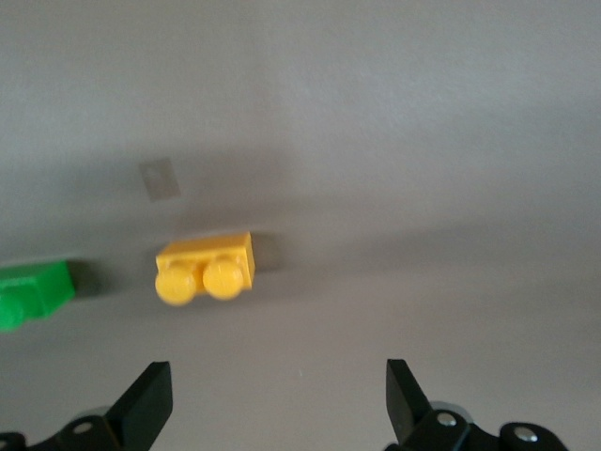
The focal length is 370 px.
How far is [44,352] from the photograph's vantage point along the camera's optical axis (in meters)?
0.311

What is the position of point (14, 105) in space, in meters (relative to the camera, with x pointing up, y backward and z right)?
(0.087, -0.254, -0.203)

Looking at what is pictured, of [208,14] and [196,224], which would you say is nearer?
[208,14]

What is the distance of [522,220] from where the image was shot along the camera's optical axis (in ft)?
0.997

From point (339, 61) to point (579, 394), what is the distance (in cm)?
39.3

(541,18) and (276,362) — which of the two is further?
(276,362)

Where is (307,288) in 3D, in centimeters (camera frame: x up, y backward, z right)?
(-5.0, -31.0, 0.3)

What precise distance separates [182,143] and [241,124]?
46mm

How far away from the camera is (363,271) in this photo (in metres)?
0.308

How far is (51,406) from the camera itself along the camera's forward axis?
32.7cm

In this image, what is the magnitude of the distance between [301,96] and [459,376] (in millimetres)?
293

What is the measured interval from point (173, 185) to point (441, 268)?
231 mm

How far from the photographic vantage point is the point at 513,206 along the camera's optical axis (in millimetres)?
300

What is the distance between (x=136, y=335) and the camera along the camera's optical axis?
0.313 m

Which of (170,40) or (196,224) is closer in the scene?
(170,40)

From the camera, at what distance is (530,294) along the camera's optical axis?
326 millimetres

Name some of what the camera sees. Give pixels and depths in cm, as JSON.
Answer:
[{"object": "yellow block", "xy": [204, 272], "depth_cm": 25.6}, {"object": "green brick", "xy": [34, 292], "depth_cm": 25.6}]

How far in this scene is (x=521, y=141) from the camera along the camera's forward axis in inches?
11.20
